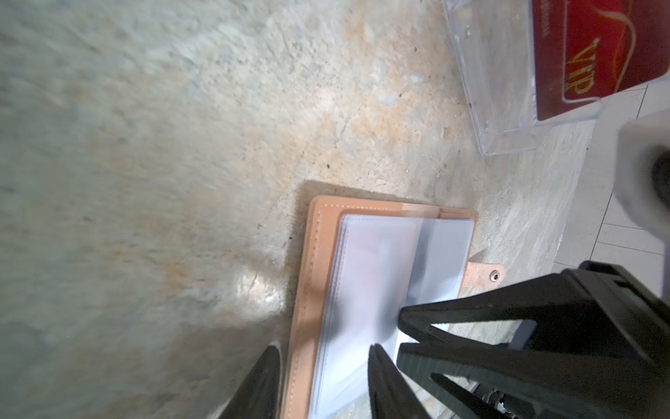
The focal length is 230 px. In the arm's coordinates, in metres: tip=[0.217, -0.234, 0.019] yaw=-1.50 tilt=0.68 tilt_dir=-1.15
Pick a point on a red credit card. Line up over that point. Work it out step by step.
Red credit card: at (601, 45)
Where the gripper would land: (306, 342)
Offset right in the picture ≈ 0.148 m
Offset up in the picture ≈ 0.125 m
Picture right, in the arm's axes = (cos(yaw), sin(yaw)) = (cos(-1.50), sin(-1.50)) = (0.071, -0.997)
Picture up, in the arm's axes = (-sin(yaw), cos(yaw)) = (0.997, 0.071)
Move = offset right × picture right + offset up × picture up = 0.148 × (0.071, -0.997) + 0.125 × (0.997, 0.071) = (0.135, -0.139) m
Target = tip + move = (0.217, -0.234) + (0.135, -0.139) = (0.352, -0.373) m
Length of the move = √(0.135² + (-0.139)²) = 0.194 m
Lined up before the move (within 0.02 m)? 0.194 ≥ 0.02, so no
